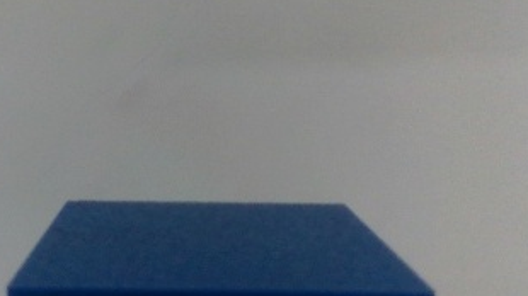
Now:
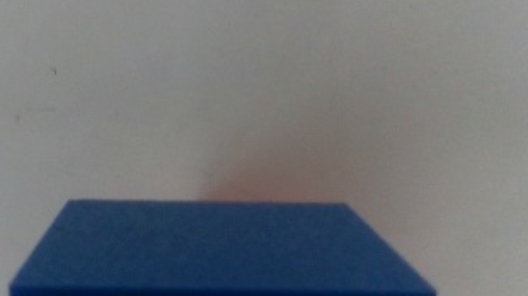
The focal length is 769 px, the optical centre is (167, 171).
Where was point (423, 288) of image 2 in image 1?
on the gripper
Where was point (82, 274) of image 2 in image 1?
on the gripper
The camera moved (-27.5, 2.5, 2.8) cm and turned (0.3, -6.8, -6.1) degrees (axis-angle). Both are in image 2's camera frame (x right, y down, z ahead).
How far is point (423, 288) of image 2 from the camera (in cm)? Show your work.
Match in image 1: it moves with the camera, so can't triangulate
Depth by eye ≈ 10.5 cm
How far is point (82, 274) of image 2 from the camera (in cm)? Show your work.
Match in image 1: it moves with the camera, so can't triangulate
Depth by eye ≈ 11.0 cm
